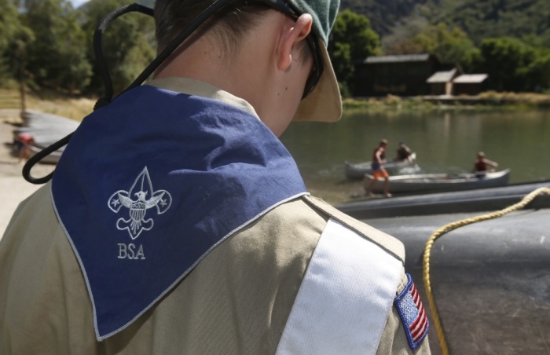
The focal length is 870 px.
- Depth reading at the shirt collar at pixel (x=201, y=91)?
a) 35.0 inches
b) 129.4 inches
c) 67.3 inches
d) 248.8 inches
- a
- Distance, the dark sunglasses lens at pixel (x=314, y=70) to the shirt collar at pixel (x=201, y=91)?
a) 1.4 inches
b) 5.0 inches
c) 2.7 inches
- b
